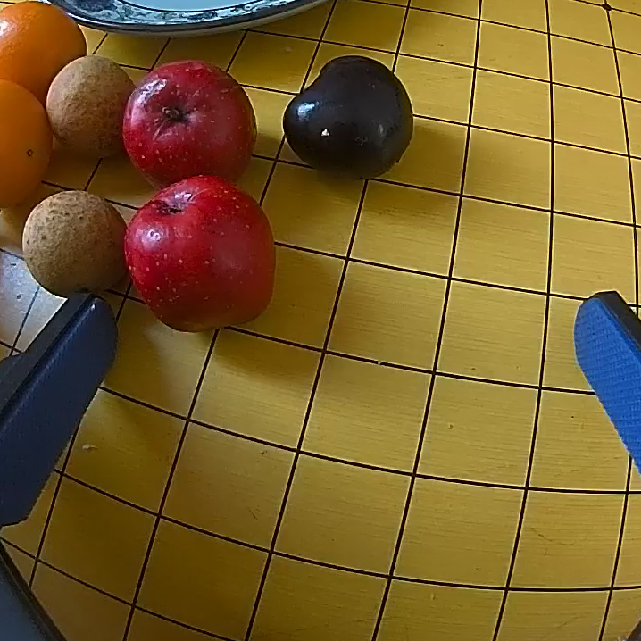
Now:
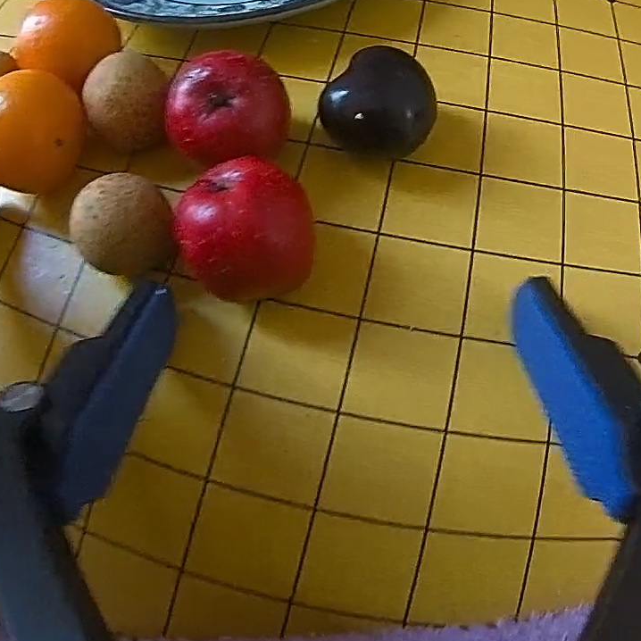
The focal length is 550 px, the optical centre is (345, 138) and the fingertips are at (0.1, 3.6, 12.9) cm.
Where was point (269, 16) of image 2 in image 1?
[241, 23]
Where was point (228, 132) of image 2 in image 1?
[184, 149]
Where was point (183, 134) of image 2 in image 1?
[138, 150]
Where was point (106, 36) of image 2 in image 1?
[71, 44]
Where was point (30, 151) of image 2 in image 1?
out of view
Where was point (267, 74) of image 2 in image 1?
[229, 87]
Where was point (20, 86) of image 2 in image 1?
out of view
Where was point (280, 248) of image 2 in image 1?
[233, 275]
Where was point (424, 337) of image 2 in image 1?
[393, 372]
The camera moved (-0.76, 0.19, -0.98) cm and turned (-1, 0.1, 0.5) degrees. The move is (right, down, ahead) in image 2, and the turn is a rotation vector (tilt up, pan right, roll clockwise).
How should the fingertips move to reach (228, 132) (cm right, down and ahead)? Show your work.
Same point in image 1: (184, 149)
Lens distortion: small
Corrected for the turn = (184, 149) rotated by (1, -0.1, -0.5) degrees = (183, 141)
Disparity in x = 183 - 228 = -45 px
Pixels from centre = 183 - 345 = -162 px
Depth = (focal length * move right - pixels from centre * move ahead) / disparity = (550 * (-0.76) - (-162) * (-0.98)) / (-45) = (-418 - 158.76) / (-45) = -576.76 / (-45) = 12.8 cm
Right of the camera = (x - centre x) * depth / focal length = (228 - 345) * 12.8 / 550 = -2.7 cm
Down from the camera = (y - centre y) * depth / focal length = (132 - 138) * 12.8 / 550 = -0.1 cm
From the fingertips = (right, down, depth) - fingertips = (-2.7, -0.1, 12.8) - (0.1, 3.6, 12.9) = (-2.8, -3.7, -0.1) cm
Would the fingertips close on that exact spot? no
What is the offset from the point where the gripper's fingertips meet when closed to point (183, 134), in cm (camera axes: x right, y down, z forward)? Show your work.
Same point in image 1: (138, 150)
Lens distortion: too large to triangulate
Estimated depth ≈ 12.4 cm
Right of the camera = (x - centre x) * depth / focal length = (183 - 345) * 12.4 / 550 = -3.7 cm
Down from the camera = (y - centre y) * depth / focal length = (134 - 138) * 12.4 / 550 = -0.1 cm
From the fingertips = (right, down, depth) - fingertips = (-3.7, -0.1, 12.4) - (0.1, 3.6, 12.9) = (-3.8, -3.7, -0.5) cm
Would the fingertips close on that exact spot? no
